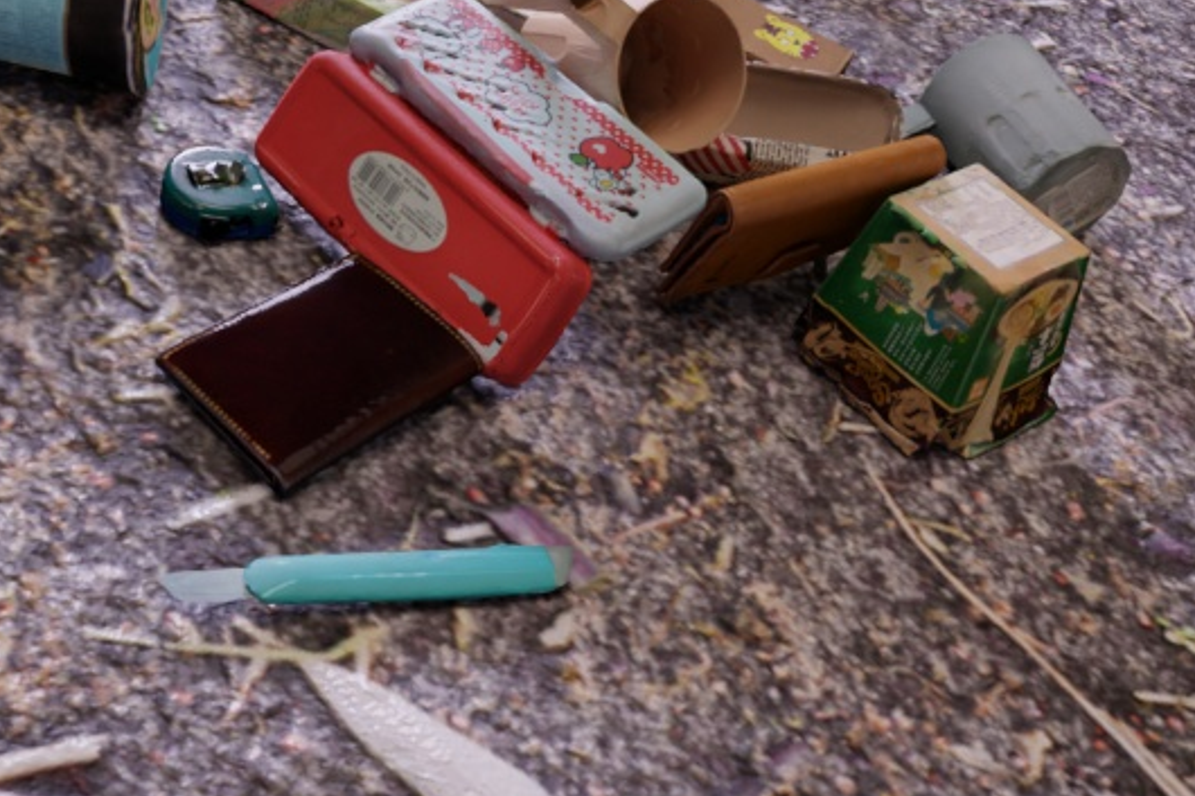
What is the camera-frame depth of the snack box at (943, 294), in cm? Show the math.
Edges: (1043, 212), (873, 422)
Physical size across the view ≈ 13.7 cm
Size in pixels = √((1043 − 873)² + (422 − 212)²) = 270 px
Focal length ≈ 2070 px
Distance = focal length × physical size / size in pixels = 2070 × 13.7 / 270 = 105.0 cm
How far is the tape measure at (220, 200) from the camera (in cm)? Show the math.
Edges: (160, 208), (280, 208)
Physical size across the view ≈ 6.0 cm
Size in pixels = 280 − 160 = 120 px
Distance = focal length × physical size / size in pixels = 2070 × 6.0 / 120 = 103.5 cm
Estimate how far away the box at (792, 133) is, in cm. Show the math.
Edges: (679, 158), (903, 104)
Physical size across the view ≈ 12.9 cm
Size in pixels = √((903 − 679)² + (158 − 104)²) = 230 px
Distance = focal length × physical size / size in pixels = 2070 × 12.9 / 230 = 116.1 cm
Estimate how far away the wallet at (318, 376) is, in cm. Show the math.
Edges: (218, 432), (426, 308)
Physical size across the view ≈ 11.1 cm
Size in pixels = √((426 − 218)² + (432 − 308)²) = 242 px
Distance = focal length × physical size / size in pixels = 2070 × 11.1 / 242 = 94.9 cm
